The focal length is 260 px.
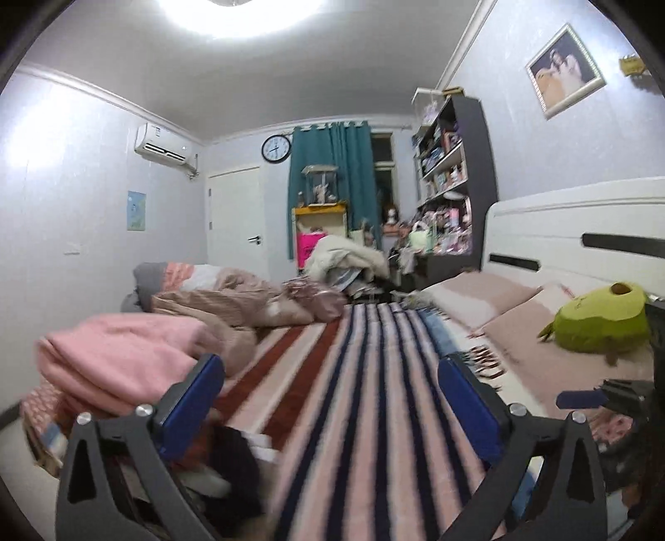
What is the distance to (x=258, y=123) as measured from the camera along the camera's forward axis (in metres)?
2.962

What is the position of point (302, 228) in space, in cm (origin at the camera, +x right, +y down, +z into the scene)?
(-34.8, -65.7, 311.3)

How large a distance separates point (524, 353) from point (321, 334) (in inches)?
31.24

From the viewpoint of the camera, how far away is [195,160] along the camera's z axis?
3019 mm

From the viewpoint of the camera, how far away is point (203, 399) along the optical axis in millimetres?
91

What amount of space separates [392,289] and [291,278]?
1.603 meters

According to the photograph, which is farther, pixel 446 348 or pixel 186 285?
pixel 186 285

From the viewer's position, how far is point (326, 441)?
44.4 centimetres

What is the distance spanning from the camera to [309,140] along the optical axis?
3.008m

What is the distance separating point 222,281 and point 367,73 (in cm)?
247.0

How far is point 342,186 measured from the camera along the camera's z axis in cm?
303.6

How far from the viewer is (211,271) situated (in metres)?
1.151

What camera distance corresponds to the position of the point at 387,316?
1.288 metres

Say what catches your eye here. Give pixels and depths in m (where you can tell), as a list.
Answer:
- pink pillow (536, 354): 0.530 m
- white headboard (582, 233)
- dark bookshelf (457, 179): 1.685 m
- white door (237, 221): 3.359 m
- green plush toy (599, 321)
- striped blanket (374, 416): 0.521 m

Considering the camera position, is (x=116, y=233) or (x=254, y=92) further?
(x=254, y=92)

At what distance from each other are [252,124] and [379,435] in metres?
3.740

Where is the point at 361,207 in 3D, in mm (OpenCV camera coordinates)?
(377, -911, 3053)
